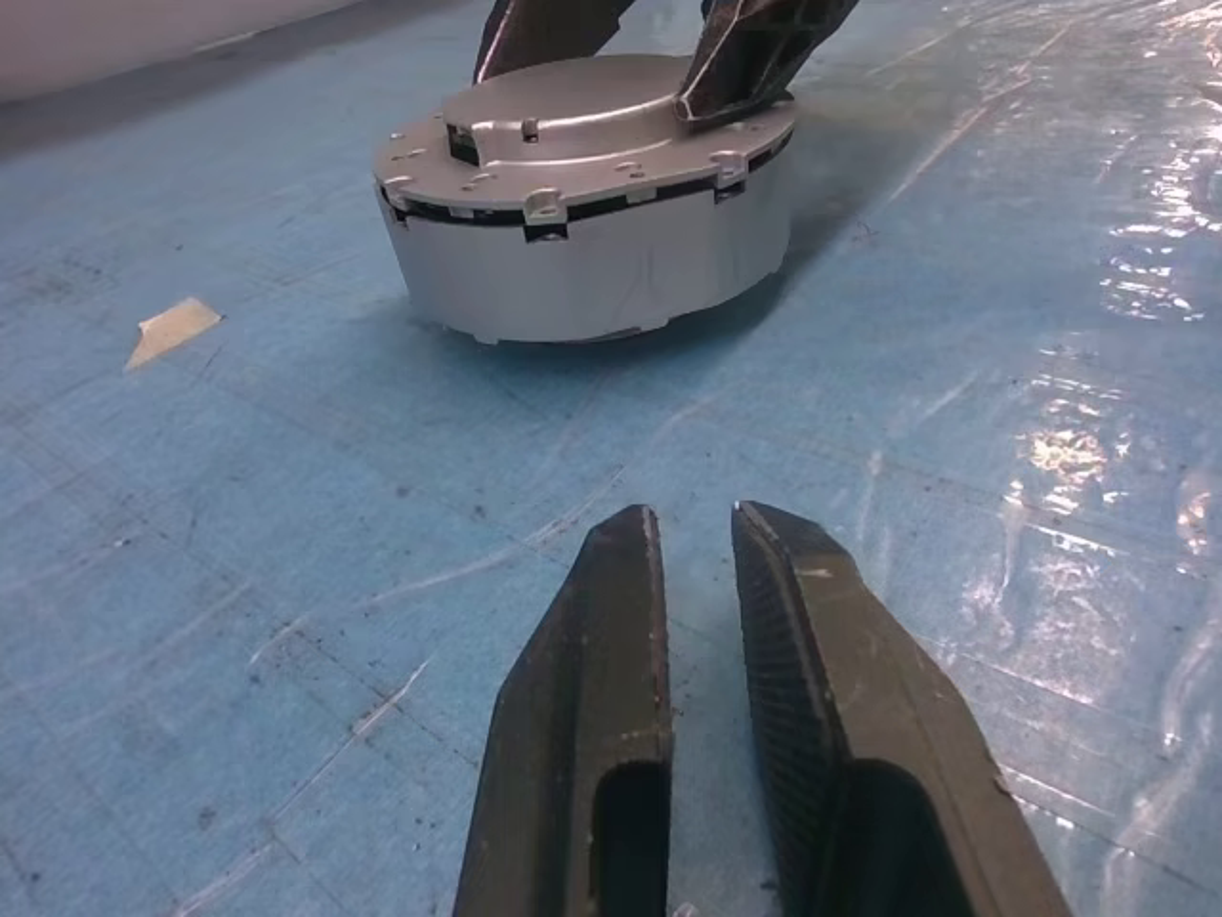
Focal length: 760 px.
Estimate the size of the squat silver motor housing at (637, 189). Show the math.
True size ≈ 7.9 cm
Edges: (389, 231), (779, 166)
Size in the image = √((779 - 389)² + (231 - 166)²) = 395 px
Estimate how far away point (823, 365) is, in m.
0.158
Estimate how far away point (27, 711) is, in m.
0.120
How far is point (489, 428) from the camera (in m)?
0.158
